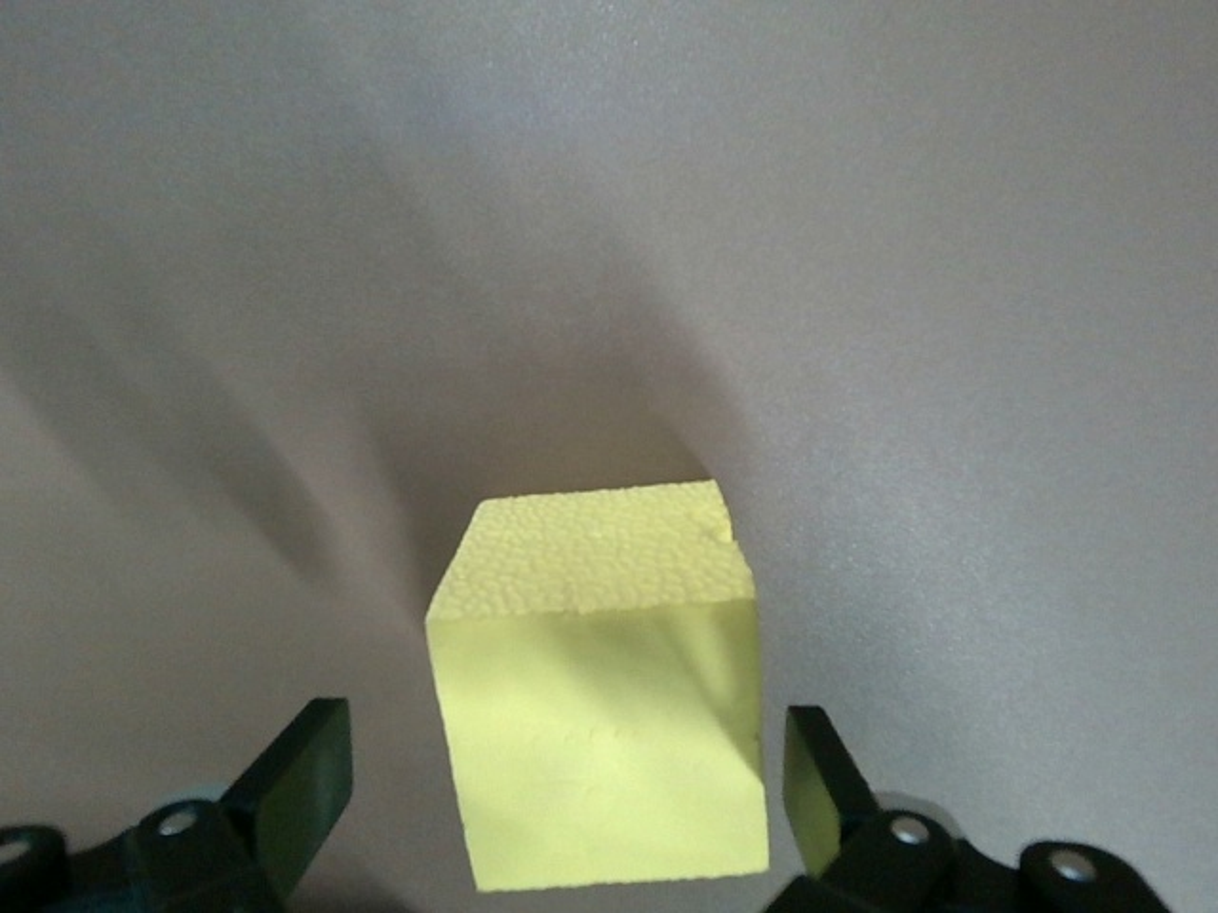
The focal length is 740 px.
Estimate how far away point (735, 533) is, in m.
0.187
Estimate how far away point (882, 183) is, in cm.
16.2
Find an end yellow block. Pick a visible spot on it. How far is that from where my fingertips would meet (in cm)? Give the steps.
Where the fingertips would meet: at (568, 743), depth: about 16.4 cm
End yellow block: at (594, 613), depth: about 12.9 cm
Ahead = object depth - fingertip depth = 12.9 - 16.4 = -3.5 cm
Right of the fingertips: about 0.7 cm
Down from the fingertips: about -3.6 cm
Distance = sqrt(ahead^2 + right^2 + down^2) = sqrt((-3.5)^2 + 0.7^2 + (-3.6)^2) = 5.1 cm
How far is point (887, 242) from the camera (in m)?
0.166
